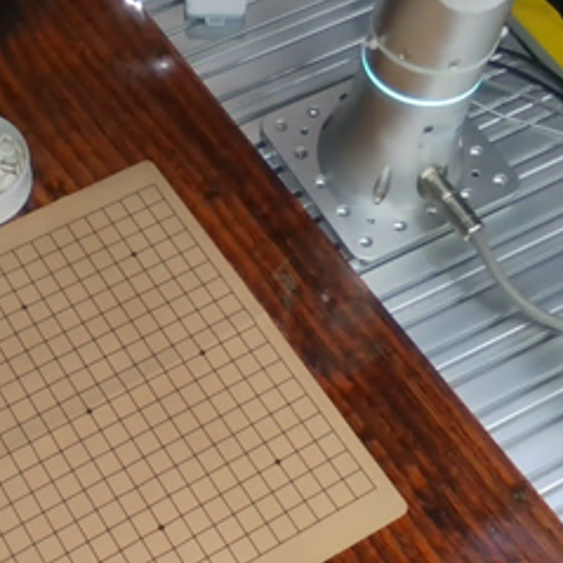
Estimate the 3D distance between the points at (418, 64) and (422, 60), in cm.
0.8
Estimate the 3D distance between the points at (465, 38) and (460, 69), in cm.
4.2
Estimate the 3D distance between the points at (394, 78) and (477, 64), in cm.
7.8
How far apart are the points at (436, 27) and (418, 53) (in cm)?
3.8
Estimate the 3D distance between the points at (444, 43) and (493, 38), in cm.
5.3
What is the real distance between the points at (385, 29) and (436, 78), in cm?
6.9
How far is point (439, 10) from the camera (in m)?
0.97
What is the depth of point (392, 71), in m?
1.06
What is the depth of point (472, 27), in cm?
98.5
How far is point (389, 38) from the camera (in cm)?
103.7
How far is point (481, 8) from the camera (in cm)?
96.6
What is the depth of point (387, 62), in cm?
105.8
